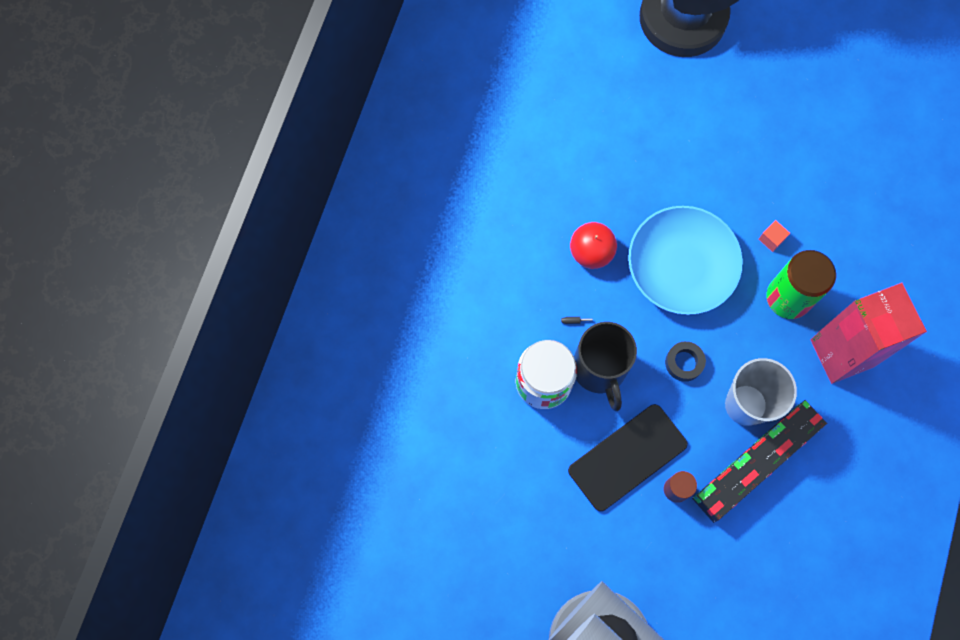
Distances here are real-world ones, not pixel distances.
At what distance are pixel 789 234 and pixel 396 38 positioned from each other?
2.155 feet

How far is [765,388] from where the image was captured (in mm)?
1639

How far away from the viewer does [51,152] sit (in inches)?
99.36

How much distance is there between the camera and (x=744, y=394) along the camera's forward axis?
5.440 ft

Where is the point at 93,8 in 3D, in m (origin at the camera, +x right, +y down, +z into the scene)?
(-0.853, -0.688, 2.614)

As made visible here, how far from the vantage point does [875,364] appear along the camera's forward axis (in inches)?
64.62

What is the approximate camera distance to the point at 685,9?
5.497 feet

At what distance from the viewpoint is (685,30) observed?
1.771 metres

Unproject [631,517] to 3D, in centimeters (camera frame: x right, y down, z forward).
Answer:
(20.7, 26.9, 161.5)

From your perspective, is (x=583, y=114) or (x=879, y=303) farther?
(x=583, y=114)

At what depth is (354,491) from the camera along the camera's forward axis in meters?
1.620

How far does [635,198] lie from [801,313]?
290mm

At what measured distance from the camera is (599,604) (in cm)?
143.8

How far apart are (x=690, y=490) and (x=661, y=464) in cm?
6.8

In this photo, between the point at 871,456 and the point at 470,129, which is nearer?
the point at 871,456

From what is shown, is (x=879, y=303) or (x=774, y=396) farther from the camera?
(x=774, y=396)

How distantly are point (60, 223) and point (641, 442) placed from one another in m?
1.439
